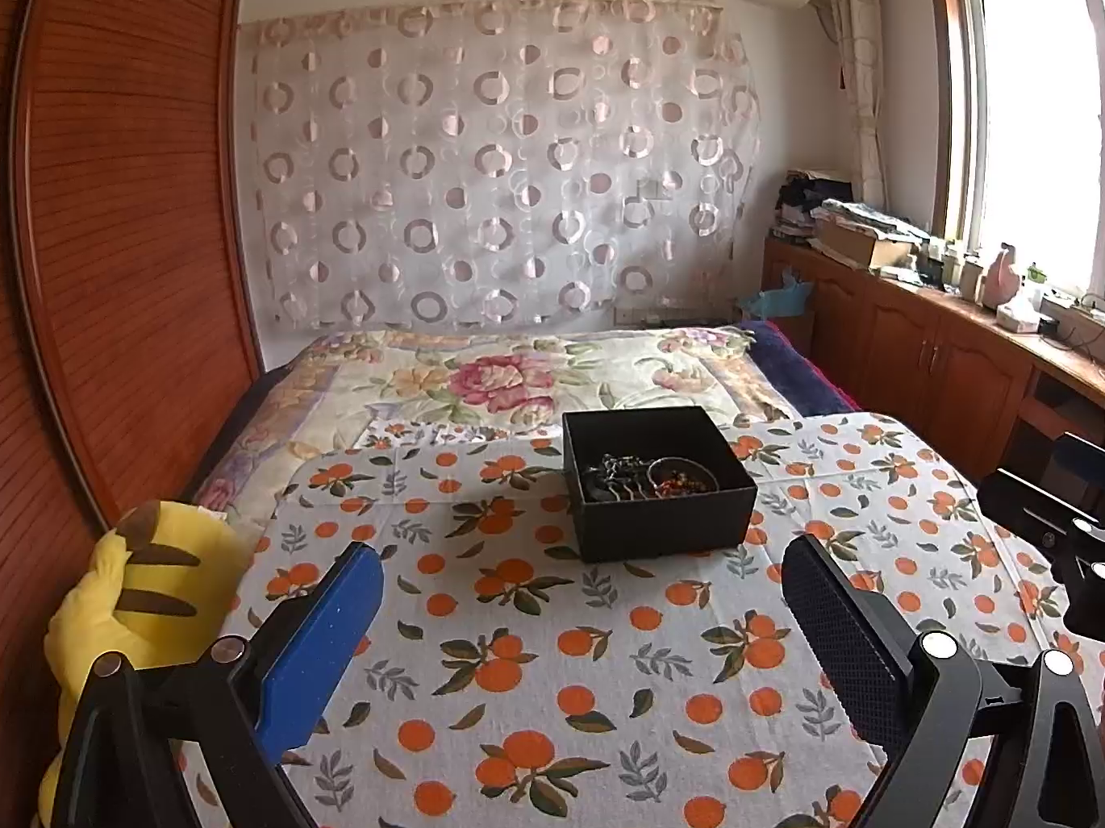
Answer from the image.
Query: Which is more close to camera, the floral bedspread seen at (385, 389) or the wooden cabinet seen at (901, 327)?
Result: The floral bedspread.
